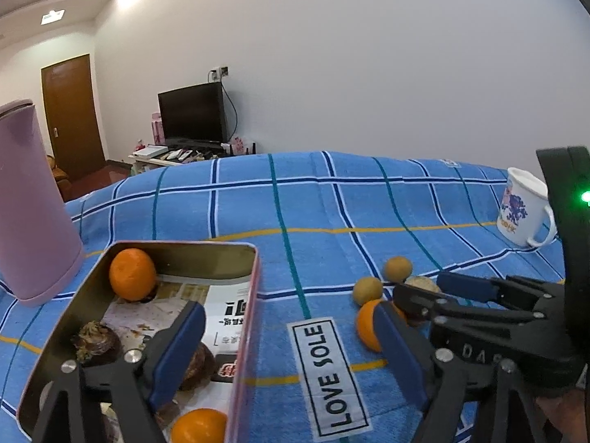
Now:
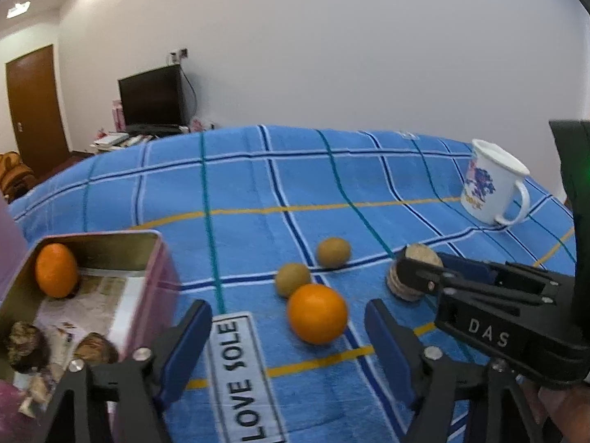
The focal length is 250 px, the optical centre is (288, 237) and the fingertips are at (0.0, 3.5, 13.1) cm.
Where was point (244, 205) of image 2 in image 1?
[315, 225]
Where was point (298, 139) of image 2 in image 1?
[358, 166]
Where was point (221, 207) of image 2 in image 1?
[295, 226]
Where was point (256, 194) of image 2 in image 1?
[325, 215]
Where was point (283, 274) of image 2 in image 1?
[361, 286]
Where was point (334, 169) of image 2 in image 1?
[390, 195]
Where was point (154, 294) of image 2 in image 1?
[254, 301]
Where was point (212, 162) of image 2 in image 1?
[282, 183]
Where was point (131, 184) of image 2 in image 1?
[204, 198]
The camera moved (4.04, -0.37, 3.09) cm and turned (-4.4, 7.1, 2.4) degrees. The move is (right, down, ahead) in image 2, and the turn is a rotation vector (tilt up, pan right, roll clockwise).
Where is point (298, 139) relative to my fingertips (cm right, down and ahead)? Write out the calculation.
In image 1: (358, 166)
Lens distortion: too large to triangulate
Estimated depth ≈ 30.2 cm
Right of the camera ≈ 1.3 cm
Down from the camera ≈ -12.6 cm
From the fingertips = (right, down, depth) − fingertips = (1.3, -12.6, 30.2) − (0.0, 3.5, 13.1) = (1.3, -16.1, 17.1) cm
Between the fingers? no
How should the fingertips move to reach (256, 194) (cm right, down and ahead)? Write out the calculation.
In image 1: (325, 215)
Lens distortion: small
Corrected for the turn = (325, 215) rotated by (4.4, -7.1, -2.4) degrees = (293, 195)
Shift in x = 293 − 256 = 37 px
Pixels from centre = 293 − 288 = 5 px
Depth = (focal length × move right − pixels from centre × move ahead) / shift = (250 × 4.04 − 5 × 3.09) / 37 = (1010 − 15.45) / 37 = 994.55 / 37 = 26.9 cm
Right of the camera = (x − centre x) × depth / focal length = (256 − 288) × 26.9 / 250 = -3.4 cm
Down from the camera = (y − centre y) × depth / focal length = (194 − 237) × 26.9 / 250 = -4.6 cm
From the fingertips = (right, down, depth) − fingertips = (-3.4, -4.6, 26.9) − (0.0, 3.5, 13.1) = (-3.4, -8.1, 13.8) cm
Between the fingers? no
